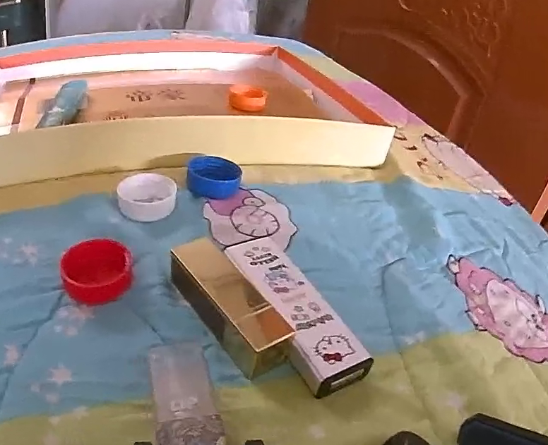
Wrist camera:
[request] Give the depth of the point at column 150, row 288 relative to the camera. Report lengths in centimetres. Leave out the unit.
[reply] 17.3
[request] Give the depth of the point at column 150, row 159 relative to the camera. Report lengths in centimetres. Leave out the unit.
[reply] 25.1
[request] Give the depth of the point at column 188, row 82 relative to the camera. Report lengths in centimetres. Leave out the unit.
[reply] 38.5
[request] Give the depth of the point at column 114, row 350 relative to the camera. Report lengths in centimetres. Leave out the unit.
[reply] 14.5
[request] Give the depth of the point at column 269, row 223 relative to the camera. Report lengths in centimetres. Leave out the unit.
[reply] 22.6
